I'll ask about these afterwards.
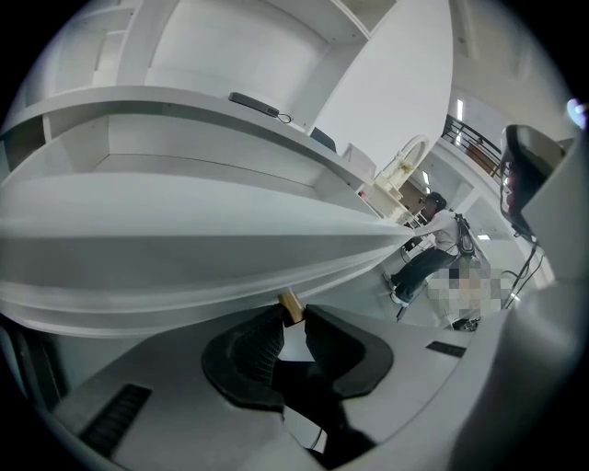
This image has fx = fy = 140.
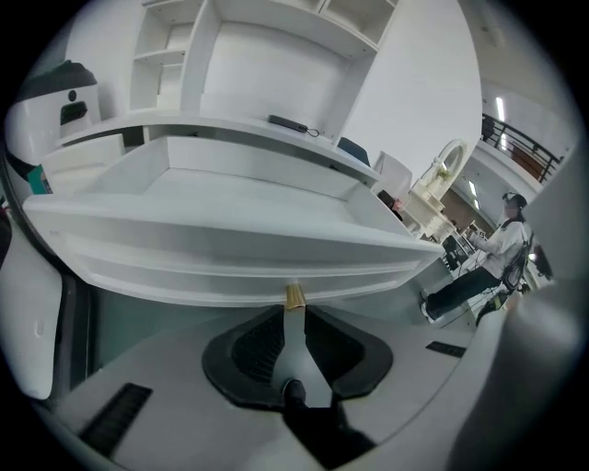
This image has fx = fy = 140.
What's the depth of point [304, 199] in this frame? 345 mm, roughly.
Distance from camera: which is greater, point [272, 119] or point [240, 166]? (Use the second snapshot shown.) It's point [272, 119].
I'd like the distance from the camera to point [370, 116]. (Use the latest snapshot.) About 665 mm.
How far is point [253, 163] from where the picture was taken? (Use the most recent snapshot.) Approximately 304 mm.
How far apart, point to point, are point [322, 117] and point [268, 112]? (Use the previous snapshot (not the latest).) approx 509 mm
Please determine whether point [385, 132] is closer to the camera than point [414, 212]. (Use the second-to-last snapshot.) Yes
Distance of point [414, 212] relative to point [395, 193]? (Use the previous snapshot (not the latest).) Close to 5984 mm.
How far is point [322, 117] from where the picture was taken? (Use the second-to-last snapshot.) Its depth is about 665 mm.
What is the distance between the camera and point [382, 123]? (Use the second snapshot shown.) Maybe 703 mm.
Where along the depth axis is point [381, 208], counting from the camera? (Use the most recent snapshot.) It's roughly 324 mm from the lens.
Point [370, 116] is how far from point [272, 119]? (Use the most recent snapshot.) About 705 mm, straight-line.
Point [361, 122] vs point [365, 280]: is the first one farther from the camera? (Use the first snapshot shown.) No
